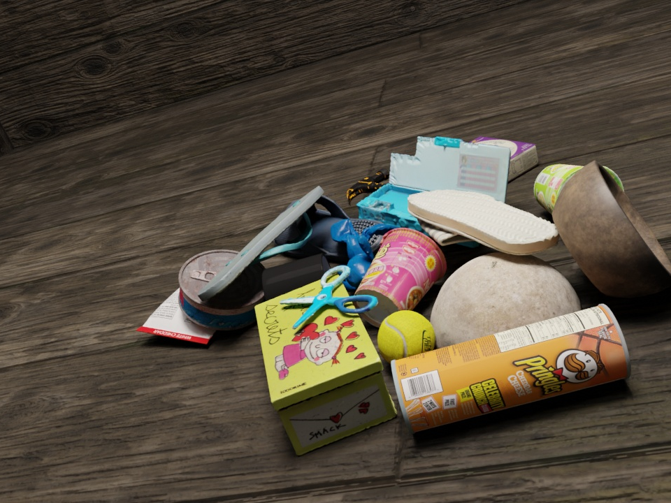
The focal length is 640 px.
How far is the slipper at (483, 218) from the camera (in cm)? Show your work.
Edge pixels: (414, 193), (554, 245)
Real size across the view ≈ 19.3 cm
Size in pixels = √((554 − 414)² + (245 − 193)²) = 149 px
Depth = focal length × real size ÷ size in pixels = 640 × 19.3 ÷ 149 = 82.9 cm
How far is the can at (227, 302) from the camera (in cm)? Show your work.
Edge pixels: (179, 289), (262, 289)
Real size across the view ≈ 12.3 cm
Size in pixels = 262 − 179 = 83 px
Depth = focal length × real size ÷ size in pixels = 640 × 12.3 ÷ 83 = 94.8 cm
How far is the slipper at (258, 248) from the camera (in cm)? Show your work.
Edge pixels: (201, 300), (320, 186)
Real size across the view ≈ 24.3 cm
Size in pixels = √((320 − 201)² + (300 − 186)²) = 165 px
Depth = focal length × real size ÷ size in pixels = 640 × 24.3 ÷ 165 = 94.3 cm
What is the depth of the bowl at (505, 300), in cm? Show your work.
Edge pixels: (430, 320), (569, 282)
Real size across the view ≈ 16.7 cm
Size in pixels = √((569 − 430)² + (320 − 282)²) = 144 px
Depth = focal length × real size ÷ size in pixels = 640 × 16.7 ÷ 144 = 74.2 cm
